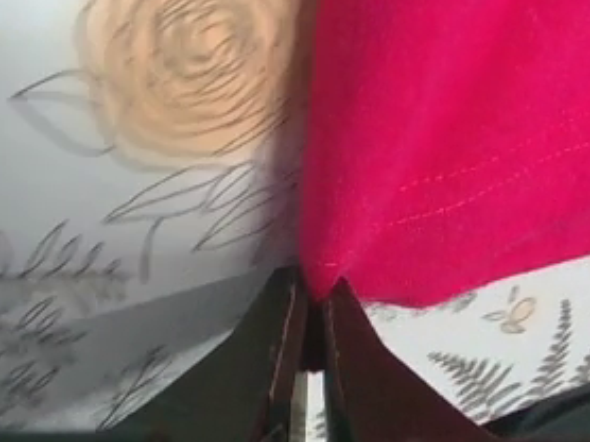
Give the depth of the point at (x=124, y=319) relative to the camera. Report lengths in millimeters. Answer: 137 mm
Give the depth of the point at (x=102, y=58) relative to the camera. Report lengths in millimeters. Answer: 110 mm
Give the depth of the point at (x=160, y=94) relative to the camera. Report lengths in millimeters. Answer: 117 mm
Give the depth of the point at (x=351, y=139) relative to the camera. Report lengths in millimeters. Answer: 128 mm
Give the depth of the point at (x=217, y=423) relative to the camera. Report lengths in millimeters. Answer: 82 mm
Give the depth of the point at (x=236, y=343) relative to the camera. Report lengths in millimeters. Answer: 107 mm
